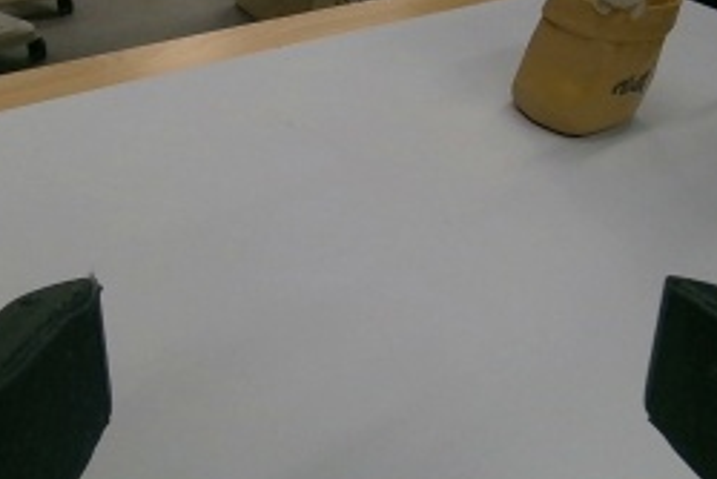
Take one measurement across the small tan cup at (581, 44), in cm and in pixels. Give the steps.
True size ≈ 7.0 cm
Opposite edges: (540, 28), (651, 73)
Apparent size = √((651 - 540)² + (73 - 28)²) = 120 px
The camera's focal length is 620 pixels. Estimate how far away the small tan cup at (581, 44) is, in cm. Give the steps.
Depth = focal length × true size / apparent size = 620 × 7.0 / 120 = 36.2 cm
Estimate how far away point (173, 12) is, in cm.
204.7
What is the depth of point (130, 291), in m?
0.27
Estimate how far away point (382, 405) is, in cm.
23.0
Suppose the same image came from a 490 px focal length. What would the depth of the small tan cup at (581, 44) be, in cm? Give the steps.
Depth = focal length × true size / apparent size = 490 × 7.0 / 120 = 28.6 cm
